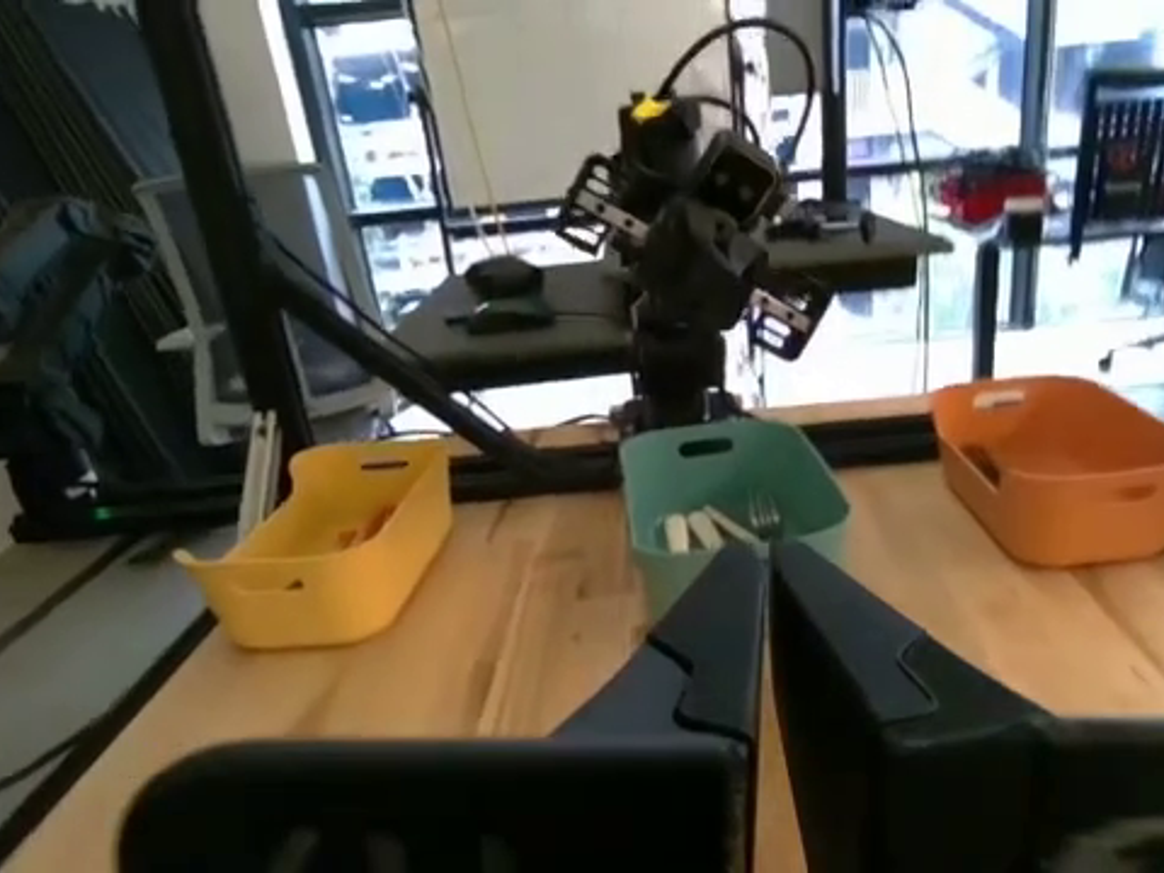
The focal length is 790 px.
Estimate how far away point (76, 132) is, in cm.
241.6
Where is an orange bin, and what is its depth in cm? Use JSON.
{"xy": [1090, 512], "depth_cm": 53.1}
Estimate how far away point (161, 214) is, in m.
1.900
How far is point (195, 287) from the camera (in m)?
2.026
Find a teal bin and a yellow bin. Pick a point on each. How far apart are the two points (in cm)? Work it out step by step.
Teal bin: pixel (706, 464), depth ≈ 66.8 cm
Yellow bin: pixel (309, 585), depth ≈ 51.3 cm
Offset across the image ≈ 27.5 cm
Depth offset = 66.8 − 51.3 = 15.5 cm
Distance = √(offset across the image² + depth offset²) = √(27.5² + 15.5²) = 31.6 cm
